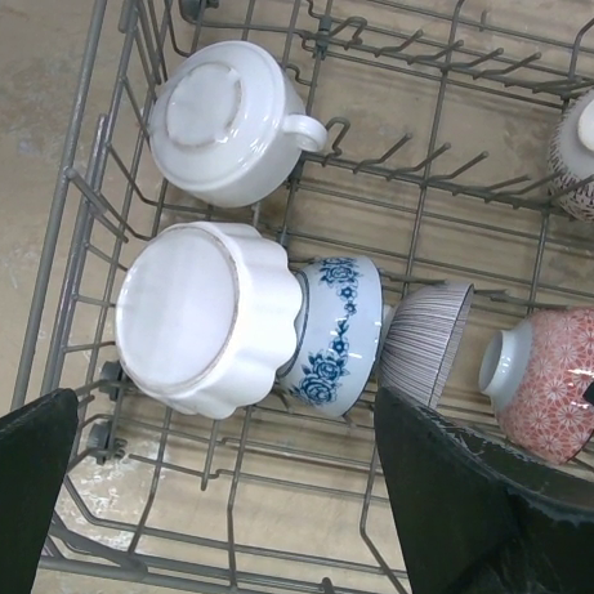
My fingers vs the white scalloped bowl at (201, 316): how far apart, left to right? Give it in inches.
left by 0.9 inches

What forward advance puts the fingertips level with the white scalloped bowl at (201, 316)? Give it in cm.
approximately 12.9 centimeters

